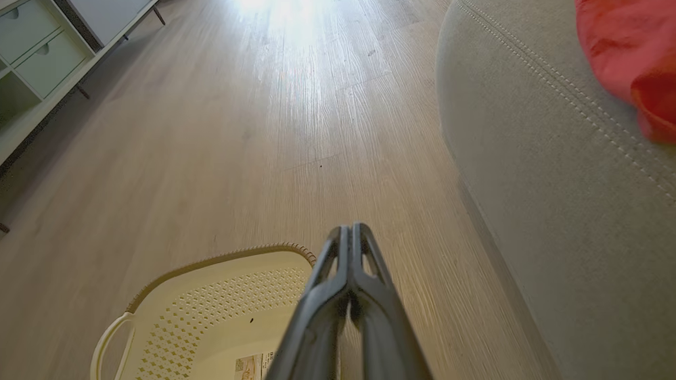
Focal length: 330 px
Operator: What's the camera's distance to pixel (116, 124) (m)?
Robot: 1.363
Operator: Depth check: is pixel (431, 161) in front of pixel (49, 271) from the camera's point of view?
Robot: yes
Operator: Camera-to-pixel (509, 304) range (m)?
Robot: 0.463
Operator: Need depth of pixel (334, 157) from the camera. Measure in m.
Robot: 0.799
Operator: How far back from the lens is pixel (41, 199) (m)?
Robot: 1.130
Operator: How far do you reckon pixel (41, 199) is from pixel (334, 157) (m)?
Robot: 1.059
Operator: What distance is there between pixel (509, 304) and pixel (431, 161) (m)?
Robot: 0.318
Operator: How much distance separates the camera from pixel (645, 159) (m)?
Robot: 0.177
